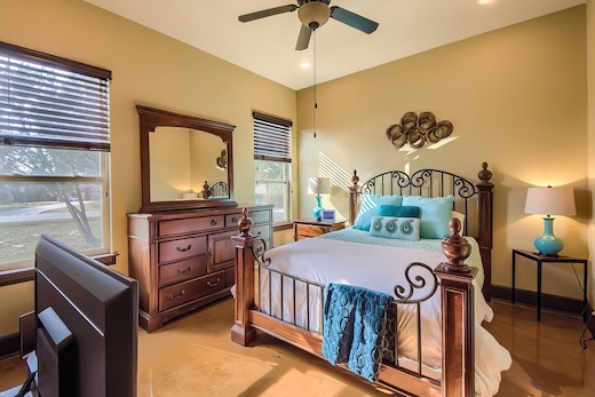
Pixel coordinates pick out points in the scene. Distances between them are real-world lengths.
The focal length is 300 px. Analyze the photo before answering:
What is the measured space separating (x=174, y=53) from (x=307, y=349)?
3191 millimetres

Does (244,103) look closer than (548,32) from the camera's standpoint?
No

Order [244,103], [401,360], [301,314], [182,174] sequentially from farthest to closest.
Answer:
[244,103], [182,174], [301,314], [401,360]

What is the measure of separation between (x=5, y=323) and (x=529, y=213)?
4476mm

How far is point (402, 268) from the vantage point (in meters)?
2.00

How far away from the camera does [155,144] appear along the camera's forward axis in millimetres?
3063

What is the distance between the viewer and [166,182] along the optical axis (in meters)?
3.17

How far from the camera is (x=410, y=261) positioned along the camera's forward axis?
2114 mm

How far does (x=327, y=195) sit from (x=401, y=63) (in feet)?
6.87

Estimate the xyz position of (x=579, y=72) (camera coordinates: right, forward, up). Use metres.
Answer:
(2.69, 2.77, 1.20)

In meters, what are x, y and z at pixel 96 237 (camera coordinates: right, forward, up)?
(-1.83, 2.73, -0.35)

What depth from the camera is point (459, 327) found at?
1494 mm

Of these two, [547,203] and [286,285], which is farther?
[547,203]

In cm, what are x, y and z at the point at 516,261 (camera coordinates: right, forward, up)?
(232, 318, -66)

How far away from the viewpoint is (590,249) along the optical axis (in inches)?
109

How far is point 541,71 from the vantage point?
2943mm

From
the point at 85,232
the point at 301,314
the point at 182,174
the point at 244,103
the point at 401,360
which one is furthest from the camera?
the point at 244,103

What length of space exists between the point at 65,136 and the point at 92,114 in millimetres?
293

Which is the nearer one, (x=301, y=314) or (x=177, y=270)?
(x=301, y=314)

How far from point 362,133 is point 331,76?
3.28 ft

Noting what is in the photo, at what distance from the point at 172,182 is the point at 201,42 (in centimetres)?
161

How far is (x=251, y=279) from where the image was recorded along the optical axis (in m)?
2.48

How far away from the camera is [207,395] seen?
1.93m
